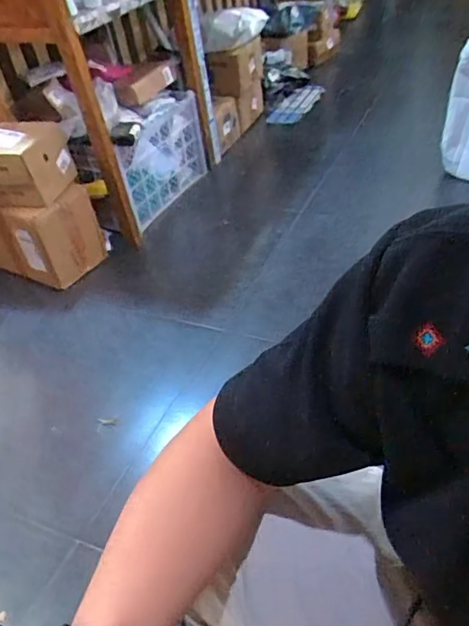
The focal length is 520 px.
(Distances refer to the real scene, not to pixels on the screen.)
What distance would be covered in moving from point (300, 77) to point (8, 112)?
1.184 meters

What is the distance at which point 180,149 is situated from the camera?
6.132ft

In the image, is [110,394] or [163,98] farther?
[163,98]

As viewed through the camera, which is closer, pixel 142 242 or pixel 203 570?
pixel 203 570

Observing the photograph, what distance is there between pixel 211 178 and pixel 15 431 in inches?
46.05

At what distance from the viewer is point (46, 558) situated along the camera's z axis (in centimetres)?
101.9

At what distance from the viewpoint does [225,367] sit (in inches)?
50.75

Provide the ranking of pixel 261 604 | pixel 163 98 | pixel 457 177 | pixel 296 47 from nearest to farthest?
pixel 261 604 < pixel 457 177 < pixel 163 98 < pixel 296 47

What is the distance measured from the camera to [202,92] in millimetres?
1844

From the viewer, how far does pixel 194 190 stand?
1969 mm

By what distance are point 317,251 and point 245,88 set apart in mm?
804

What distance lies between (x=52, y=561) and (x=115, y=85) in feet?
4.280

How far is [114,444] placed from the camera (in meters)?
1.206

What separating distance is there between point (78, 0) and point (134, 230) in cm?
65.2

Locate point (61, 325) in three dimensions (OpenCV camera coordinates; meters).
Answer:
(-0.484, 0.040, 1.502)

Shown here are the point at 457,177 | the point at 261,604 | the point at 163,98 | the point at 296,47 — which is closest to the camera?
the point at 261,604

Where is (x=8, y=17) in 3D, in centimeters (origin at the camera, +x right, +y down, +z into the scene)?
(-57.5, -75.2, 143.8)

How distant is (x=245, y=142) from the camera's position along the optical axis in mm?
2076

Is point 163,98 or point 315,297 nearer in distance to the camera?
point 315,297

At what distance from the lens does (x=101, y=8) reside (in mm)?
1439

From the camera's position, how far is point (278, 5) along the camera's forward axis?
2.082 meters

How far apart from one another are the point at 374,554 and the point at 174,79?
5.381ft

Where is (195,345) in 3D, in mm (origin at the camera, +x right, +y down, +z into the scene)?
(-101, 87, 1381)
